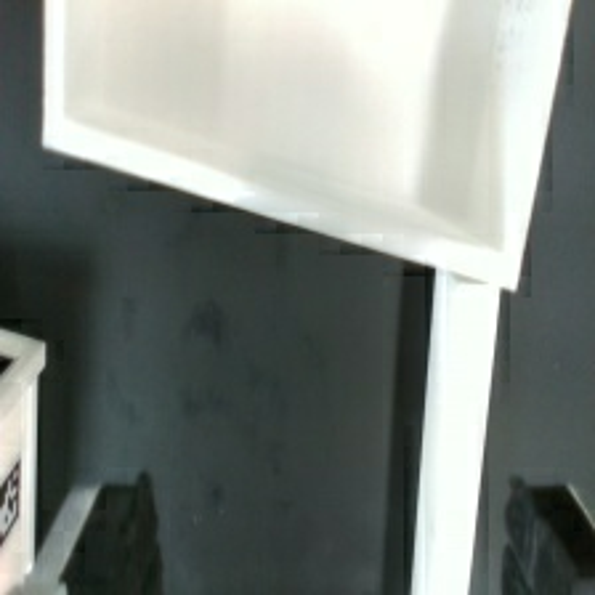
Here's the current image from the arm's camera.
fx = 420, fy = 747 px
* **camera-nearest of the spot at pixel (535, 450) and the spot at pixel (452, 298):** the spot at pixel (452, 298)
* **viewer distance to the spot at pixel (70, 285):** 0.222 m
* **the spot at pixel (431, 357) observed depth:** 0.241 m
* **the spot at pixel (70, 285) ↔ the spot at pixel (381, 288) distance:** 0.167 m
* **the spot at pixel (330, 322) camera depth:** 0.235 m
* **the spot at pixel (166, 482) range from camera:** 0.245 m
